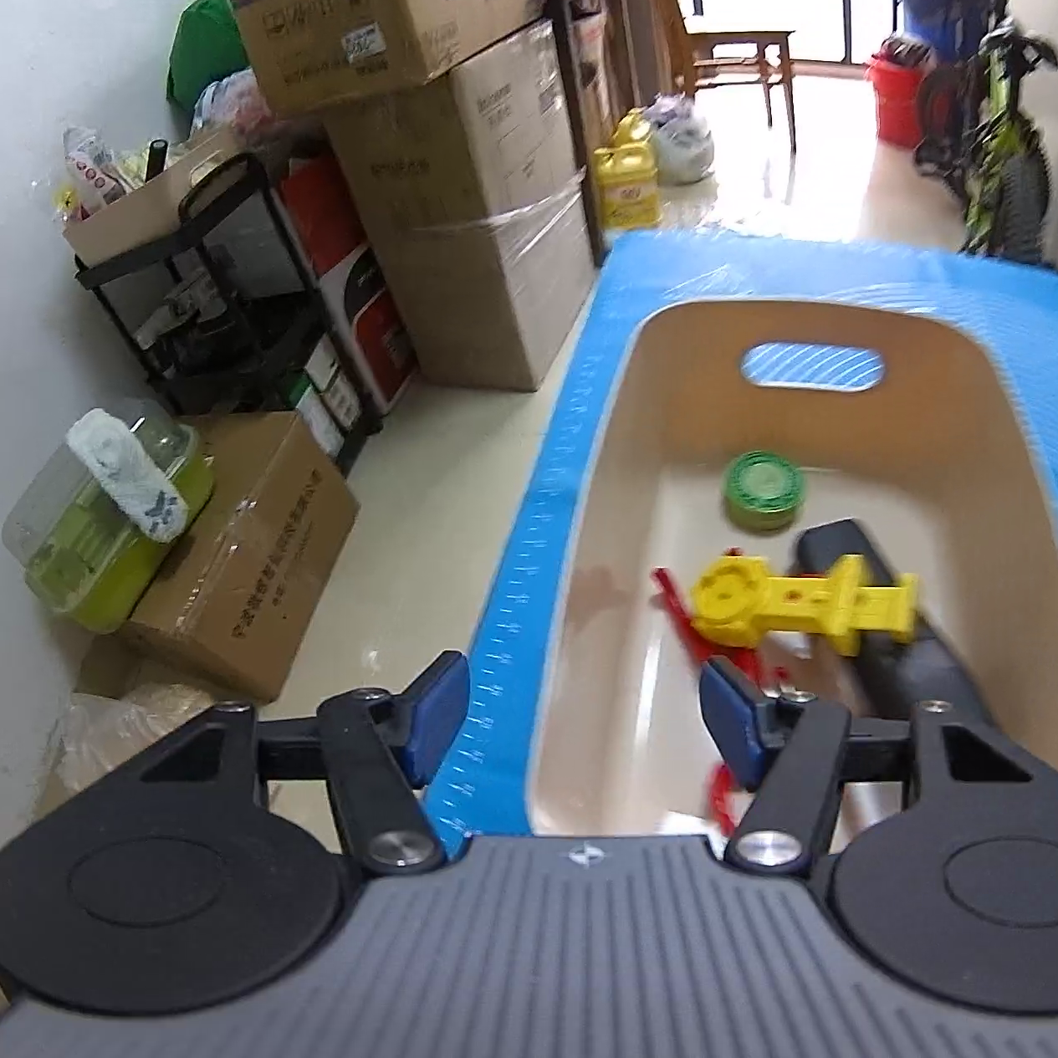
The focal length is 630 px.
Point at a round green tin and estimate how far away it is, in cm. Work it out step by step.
Position in the image: (764, 490)
Endpoints: (722, 493), (805, 493)
Apparent size = 805 - 722 = 83 px
Physical size ≈ 5.0 cm
Depth = focal length × physical size / apparent size = 630 × 5.0 / 83 = 38.0 cm
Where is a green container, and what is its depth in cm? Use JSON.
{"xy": [111, 523], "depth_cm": 66.9}
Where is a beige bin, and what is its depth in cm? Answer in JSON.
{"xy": [613, 440], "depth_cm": 28.5}
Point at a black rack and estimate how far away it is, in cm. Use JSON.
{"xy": [228, 306], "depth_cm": 76.5}
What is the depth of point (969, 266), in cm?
50.6
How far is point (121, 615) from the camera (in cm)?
67.4
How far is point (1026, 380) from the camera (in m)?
0.410
